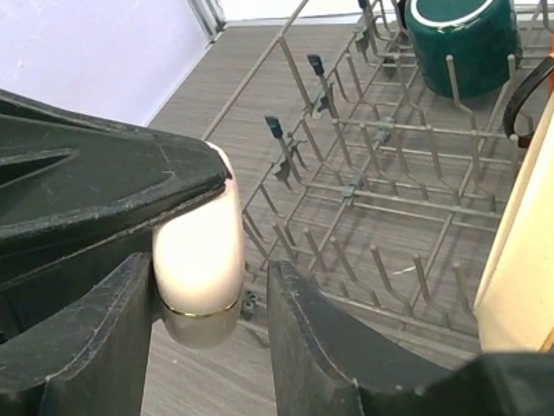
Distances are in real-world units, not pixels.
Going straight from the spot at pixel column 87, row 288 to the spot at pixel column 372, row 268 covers 0.340 m.
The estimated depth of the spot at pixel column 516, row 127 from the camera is 0.455 m.
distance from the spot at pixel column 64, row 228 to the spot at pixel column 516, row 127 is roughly 0.424 m
